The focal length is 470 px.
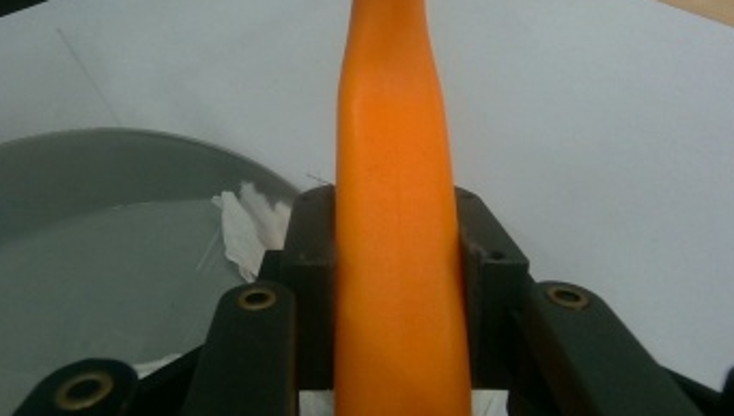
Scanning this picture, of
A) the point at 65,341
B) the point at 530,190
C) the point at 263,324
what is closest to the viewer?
the point at 263,324

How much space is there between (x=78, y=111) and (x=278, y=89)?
114 mm

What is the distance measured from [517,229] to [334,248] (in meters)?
0.128

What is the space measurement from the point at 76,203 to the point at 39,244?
0.024m

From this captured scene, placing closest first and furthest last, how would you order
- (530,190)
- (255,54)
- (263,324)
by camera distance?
(263,324) → (530,190) → (255,54)

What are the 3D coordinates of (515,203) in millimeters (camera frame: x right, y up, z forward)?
(62, 2, 201)

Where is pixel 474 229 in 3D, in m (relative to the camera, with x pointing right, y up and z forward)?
(0.020, -0.004, 0.087)

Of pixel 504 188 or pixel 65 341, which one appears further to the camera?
pixel 504 188

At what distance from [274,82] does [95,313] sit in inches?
5.81

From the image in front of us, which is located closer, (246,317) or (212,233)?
(246,317)

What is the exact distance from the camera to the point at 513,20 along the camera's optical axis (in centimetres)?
28.5

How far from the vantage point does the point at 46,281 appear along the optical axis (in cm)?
18.5

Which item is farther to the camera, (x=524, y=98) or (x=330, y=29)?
(x=330, y=29)

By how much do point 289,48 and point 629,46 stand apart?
0.633 ft

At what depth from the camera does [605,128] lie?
0.226m

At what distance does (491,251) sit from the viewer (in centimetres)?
8.0

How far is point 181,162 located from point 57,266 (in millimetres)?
70

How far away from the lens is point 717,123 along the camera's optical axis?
0.225m

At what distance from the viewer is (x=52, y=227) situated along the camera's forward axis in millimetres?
201

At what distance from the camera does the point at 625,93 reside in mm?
240

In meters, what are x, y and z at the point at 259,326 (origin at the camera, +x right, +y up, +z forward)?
(-0.015, -0.016, 0.065)

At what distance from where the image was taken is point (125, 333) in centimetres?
17.1

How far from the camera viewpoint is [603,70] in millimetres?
253
